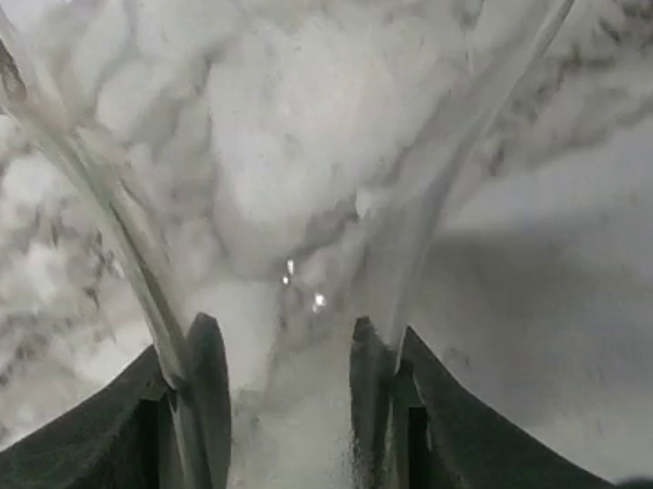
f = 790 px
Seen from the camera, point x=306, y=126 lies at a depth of 17.4 cm.
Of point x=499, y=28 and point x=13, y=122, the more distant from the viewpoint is point x=13, y=122.
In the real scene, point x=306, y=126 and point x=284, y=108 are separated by 0.6 cm, point to point.
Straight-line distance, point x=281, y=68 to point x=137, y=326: 8.3 cm.
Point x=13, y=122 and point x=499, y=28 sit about 13.3 cm from each other.
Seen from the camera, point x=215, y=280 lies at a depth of 20.3 cm.
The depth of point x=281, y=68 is 17.1 cm.
